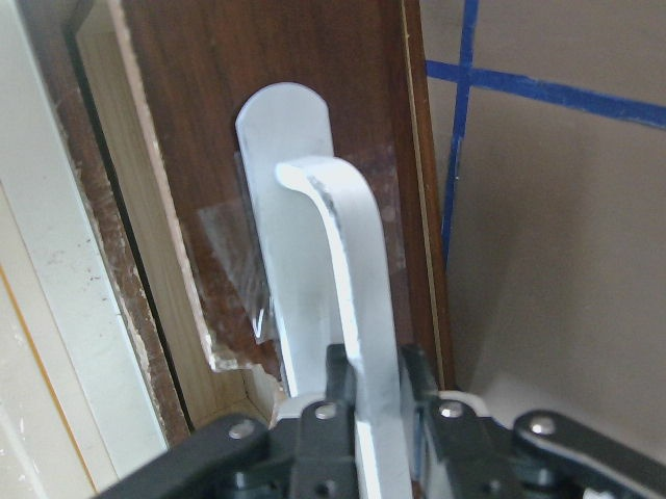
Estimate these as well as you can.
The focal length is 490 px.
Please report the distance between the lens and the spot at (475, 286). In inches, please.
Maybe 12.9 inches.
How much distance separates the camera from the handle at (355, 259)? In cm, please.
Approximately 12.4 centimeters.
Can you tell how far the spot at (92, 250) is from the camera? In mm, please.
Looks like 230 millimeters.
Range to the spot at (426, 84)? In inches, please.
About 12.0 inches.
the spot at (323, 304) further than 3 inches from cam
yes
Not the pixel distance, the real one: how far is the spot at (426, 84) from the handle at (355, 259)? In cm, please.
Close to 21.5 centimeters.
